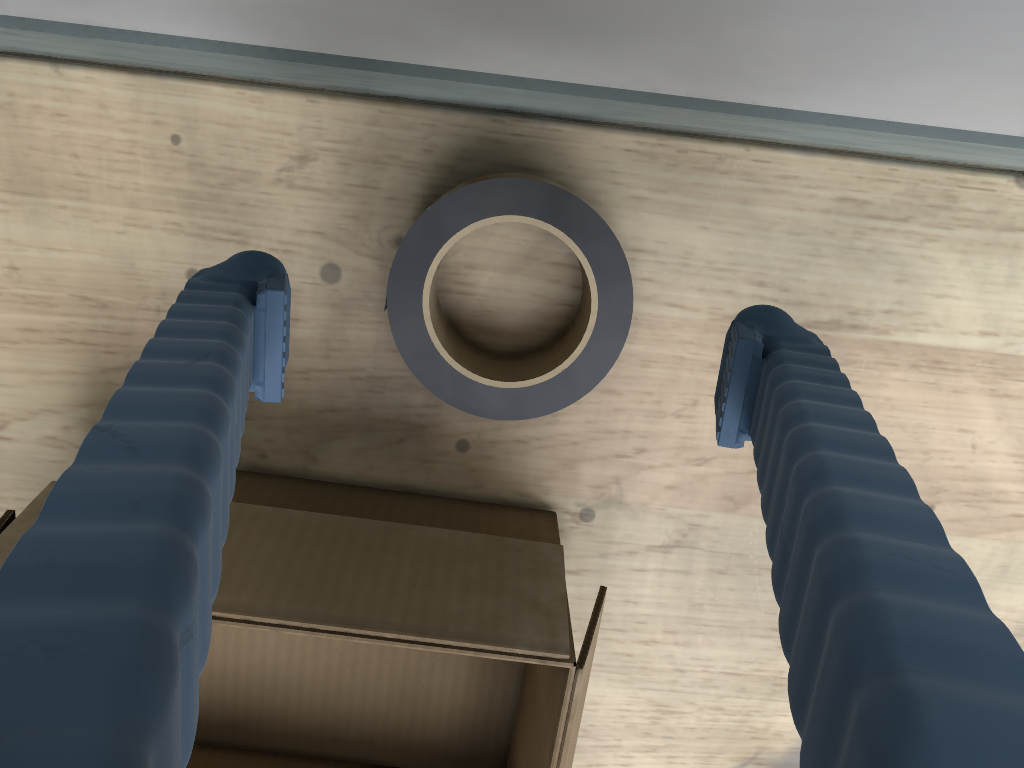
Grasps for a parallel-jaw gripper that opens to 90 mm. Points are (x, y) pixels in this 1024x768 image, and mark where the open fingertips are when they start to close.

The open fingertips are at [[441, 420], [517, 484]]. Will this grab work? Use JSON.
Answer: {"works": false, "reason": "misses"}

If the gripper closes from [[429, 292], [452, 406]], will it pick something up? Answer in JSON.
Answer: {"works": false, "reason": "finger_hits_object"}

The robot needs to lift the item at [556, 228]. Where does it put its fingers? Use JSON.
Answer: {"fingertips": [[559, 291], [646, 289]]}

